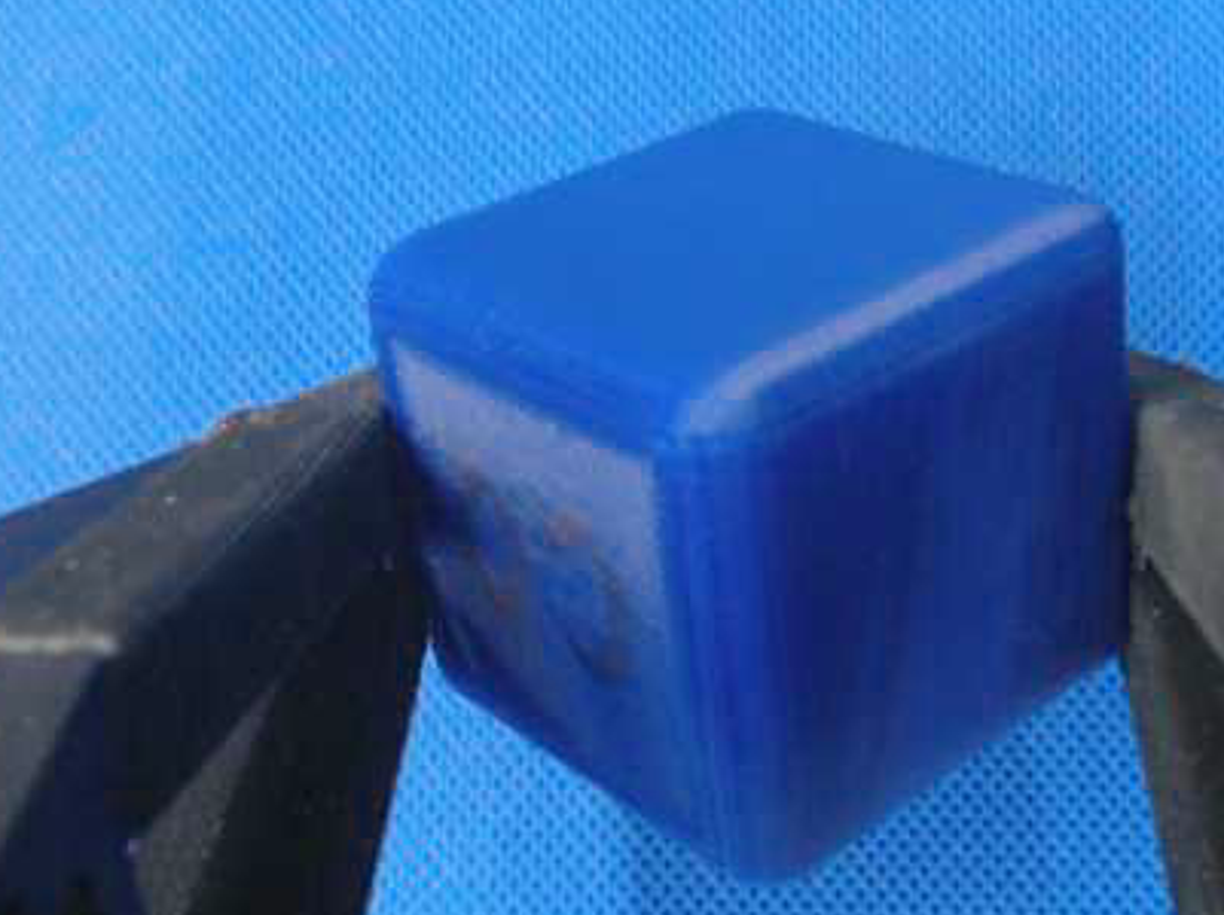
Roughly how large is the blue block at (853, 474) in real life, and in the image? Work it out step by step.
Actual size ≈ 4.9 cm
Edge pixels: (427, 562), (1127, 419)
Size in pixels = √((1127 − 427)² + (562 − 419)²) = 714 px
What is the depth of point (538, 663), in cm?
13.1
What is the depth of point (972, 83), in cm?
20.0
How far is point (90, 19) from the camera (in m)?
0.20
